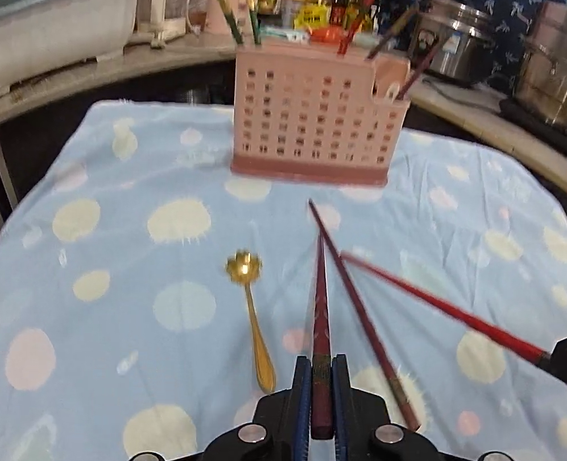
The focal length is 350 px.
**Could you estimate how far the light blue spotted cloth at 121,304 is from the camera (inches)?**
9.4 inches

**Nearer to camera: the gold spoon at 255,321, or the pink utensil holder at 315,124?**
the gold spoon

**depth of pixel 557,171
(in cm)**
53.1 centimetres

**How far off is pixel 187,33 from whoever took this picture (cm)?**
89.3 centimetres

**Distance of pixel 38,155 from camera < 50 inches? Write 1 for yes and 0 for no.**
1

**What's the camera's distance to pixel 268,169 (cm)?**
39.3 centimetres

